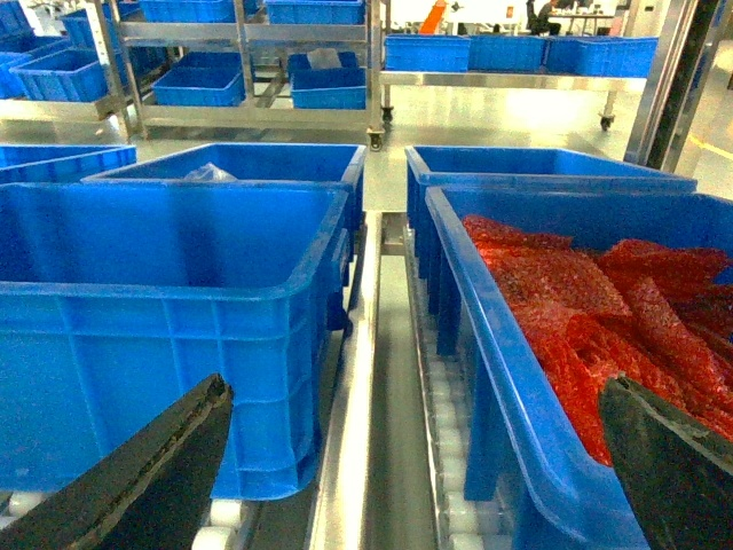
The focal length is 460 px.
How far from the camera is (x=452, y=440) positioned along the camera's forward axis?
0.406m

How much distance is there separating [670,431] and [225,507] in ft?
1.073

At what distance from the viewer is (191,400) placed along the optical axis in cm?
8.8

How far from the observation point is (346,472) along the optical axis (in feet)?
1.136

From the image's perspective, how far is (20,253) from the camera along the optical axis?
581 mm

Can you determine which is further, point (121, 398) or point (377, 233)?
point (377, 233)

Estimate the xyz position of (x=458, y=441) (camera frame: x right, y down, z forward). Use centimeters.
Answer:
(7.3, 13.8, 40.6)

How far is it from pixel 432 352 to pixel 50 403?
0.359 meters

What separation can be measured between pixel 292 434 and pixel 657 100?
2.657 ft

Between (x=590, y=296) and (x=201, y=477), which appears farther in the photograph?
(x=590, y=296)

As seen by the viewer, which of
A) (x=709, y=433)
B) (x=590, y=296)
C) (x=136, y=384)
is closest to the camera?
(x=709, y=433)

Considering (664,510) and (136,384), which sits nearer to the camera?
(664,510)

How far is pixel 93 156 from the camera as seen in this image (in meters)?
0.890

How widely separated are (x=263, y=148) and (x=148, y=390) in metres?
0.794

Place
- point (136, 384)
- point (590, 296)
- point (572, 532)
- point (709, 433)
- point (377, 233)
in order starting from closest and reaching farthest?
point (709, 433), point (572, 532), point (136, 384), point (590, 296), point (377, 233)

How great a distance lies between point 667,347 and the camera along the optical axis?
14.85 inches

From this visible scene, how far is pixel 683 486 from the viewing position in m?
0.077

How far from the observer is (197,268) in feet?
1.975

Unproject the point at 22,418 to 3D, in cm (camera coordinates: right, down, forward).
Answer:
(-23.0, 8.7, 30.1)

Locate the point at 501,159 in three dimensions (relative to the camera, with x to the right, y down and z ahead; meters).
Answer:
(0.270, -0.269, 0.995)

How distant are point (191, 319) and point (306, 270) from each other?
0.074 metres

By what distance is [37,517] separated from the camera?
6.3 centimetres
